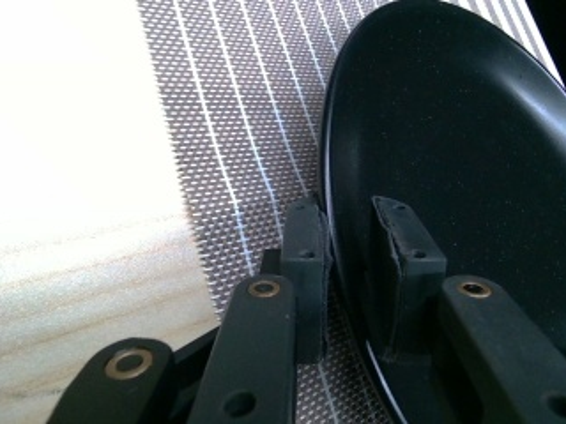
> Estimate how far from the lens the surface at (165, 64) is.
Around 0.120 metres
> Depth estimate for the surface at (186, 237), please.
Around 0.107 metres
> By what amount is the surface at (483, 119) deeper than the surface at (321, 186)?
Around 0.090 metres
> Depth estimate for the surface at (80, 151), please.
Around 0.102 metres
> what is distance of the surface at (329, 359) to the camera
Around 0.116 metres
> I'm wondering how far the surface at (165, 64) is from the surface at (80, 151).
Around 0.038 metres
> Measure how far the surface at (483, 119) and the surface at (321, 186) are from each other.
Around 0.136 metres
